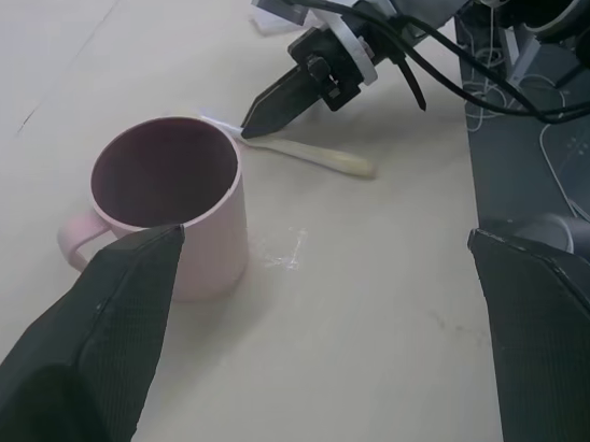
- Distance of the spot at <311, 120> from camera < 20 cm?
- Nope.
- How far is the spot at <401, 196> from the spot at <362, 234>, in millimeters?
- 51 mm.
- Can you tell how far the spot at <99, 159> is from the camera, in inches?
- 8.8 in.
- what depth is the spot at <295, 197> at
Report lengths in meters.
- 0.346 m.
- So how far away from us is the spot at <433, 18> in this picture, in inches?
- 12.5 in.
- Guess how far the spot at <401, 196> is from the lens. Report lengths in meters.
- 0.347 m.
